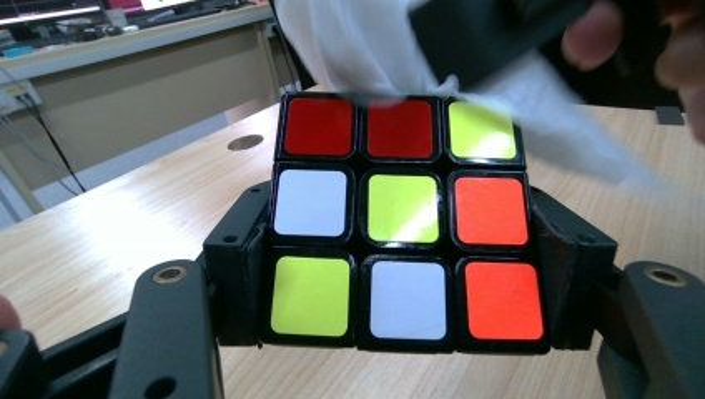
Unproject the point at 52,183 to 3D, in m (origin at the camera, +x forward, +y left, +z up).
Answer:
(1.313, 1.100, 0.058)

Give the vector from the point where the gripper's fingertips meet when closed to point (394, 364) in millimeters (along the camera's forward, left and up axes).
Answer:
(78, -13, -81)

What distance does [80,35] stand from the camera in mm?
1411

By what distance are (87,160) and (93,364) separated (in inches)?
65.02

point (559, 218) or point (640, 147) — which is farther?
point (640, 147)

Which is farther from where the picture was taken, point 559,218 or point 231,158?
point 231,158

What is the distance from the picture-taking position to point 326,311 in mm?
79

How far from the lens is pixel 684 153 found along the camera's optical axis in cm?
32.1

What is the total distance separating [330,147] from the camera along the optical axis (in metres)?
0.088

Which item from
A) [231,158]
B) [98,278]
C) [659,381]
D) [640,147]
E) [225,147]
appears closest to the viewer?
[659,381]

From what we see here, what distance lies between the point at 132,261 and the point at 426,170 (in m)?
0.300

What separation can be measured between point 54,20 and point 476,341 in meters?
2.110

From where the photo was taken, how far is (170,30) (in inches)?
58.55

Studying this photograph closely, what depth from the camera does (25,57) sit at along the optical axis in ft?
3.900

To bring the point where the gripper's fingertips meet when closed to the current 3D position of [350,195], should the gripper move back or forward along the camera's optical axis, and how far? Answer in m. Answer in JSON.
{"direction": "back", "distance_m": 0.028}

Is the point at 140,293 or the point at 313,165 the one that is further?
the point at 313,165

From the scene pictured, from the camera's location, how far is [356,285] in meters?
0.080

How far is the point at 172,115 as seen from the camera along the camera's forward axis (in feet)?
5.252

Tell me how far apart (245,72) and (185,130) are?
43.7 centimetres

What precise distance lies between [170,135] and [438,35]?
1771 millimetres

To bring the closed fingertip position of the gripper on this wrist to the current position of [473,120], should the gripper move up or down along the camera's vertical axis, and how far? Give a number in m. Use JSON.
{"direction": "up", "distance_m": 0.027}

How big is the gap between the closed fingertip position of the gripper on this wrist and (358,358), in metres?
0.117

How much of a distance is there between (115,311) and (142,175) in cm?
24.2

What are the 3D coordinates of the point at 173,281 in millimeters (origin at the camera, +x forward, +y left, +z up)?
(68, 34, -16)

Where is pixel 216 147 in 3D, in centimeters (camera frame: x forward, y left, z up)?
(49.2, 18.4, 7.2)

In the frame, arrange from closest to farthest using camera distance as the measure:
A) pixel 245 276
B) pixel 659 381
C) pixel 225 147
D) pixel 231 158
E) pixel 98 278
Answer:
pixel 659 381 < pixel 245 276 < pixel 98 278 < pixel 231 158 < pixel 225 147

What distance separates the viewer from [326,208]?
0.085 m
